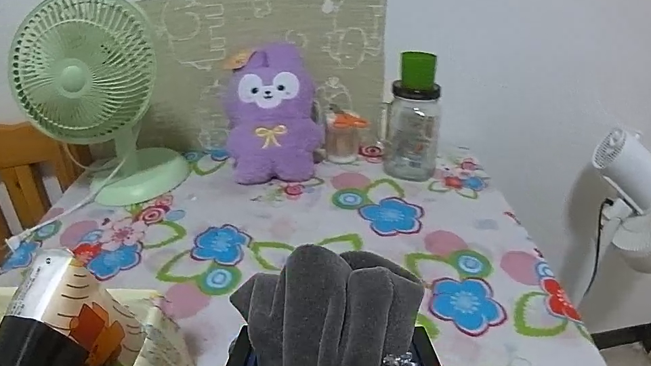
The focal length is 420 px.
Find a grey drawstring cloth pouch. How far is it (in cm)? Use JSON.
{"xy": [333, 320], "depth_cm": 9.5}
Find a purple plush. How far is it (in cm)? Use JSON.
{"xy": [273, 139], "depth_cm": 58.9}
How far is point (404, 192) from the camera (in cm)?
59.7
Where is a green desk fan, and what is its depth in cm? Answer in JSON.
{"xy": [81, 60], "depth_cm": 41.3}
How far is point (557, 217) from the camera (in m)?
0.854
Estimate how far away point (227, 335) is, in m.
0.377
